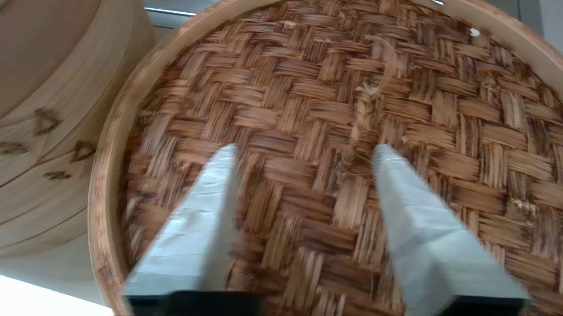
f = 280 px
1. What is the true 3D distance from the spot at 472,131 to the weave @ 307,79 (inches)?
The segment joining the spot at 472,131 and the weave @ 307,79 has a length of 3.9in.
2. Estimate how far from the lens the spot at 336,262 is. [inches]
The spot at 336,262 lies at roughly 5.3in from the camera.
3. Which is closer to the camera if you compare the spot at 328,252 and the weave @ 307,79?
From the camera's viewpoint, the closer of the spot at 328,252 and the weave @ 307,79 is the spot at 328,252.
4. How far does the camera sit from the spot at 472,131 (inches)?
The camera depth at the spot at 472,131 is 6.1in.
